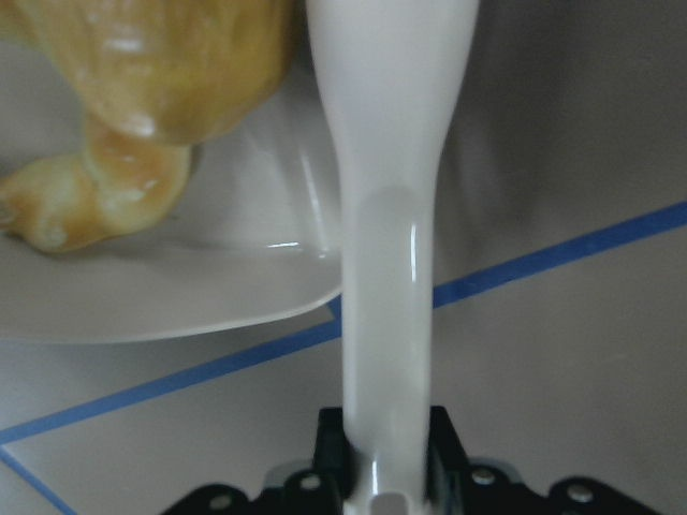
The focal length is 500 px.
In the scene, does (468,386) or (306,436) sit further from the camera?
(306,436)

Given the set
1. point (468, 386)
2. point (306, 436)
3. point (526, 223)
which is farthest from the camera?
point (306, 436)

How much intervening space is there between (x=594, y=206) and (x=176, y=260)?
0.164m

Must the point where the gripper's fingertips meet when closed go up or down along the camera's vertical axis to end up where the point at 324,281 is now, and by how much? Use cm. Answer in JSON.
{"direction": "up", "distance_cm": 4.9}

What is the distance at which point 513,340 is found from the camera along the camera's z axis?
0.703 ft

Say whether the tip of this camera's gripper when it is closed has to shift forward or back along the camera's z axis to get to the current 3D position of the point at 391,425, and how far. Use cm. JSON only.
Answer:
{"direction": "back", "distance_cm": 3.1}

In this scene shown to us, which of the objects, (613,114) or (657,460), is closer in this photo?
(613,114)

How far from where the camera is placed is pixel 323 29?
0.113 m

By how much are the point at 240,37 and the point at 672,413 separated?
0.241m

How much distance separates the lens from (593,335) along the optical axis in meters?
0.209

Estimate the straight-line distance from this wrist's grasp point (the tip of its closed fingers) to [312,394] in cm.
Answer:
8.7

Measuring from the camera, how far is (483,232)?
0.622 ft

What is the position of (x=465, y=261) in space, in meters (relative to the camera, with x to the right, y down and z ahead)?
(0.046, 0.003, 0.196)

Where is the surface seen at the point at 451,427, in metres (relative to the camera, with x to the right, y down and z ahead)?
(0.029, 0.049, 0.141)

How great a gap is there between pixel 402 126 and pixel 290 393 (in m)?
0.166

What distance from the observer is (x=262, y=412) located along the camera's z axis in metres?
0.252

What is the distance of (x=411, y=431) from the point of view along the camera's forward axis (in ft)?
0.423

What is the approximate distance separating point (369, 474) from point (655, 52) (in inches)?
5.99

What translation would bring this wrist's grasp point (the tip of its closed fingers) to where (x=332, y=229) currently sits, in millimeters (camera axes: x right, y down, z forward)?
(-18, -70, 31)

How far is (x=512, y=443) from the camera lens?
246 mm

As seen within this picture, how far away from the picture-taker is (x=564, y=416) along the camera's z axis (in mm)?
234

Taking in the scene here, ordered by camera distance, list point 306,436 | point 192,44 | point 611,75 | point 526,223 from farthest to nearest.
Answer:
point 306,436 > point 526,223 > point 611,75 > point 192,44

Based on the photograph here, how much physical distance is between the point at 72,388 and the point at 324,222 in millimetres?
169

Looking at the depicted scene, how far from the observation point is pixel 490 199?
0.183 m

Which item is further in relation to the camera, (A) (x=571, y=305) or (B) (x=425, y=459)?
(A) (x=571, y=305)

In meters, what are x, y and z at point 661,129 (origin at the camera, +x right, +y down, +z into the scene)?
(0.104, -0.042, 0.165)

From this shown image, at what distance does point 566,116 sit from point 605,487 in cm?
11.4
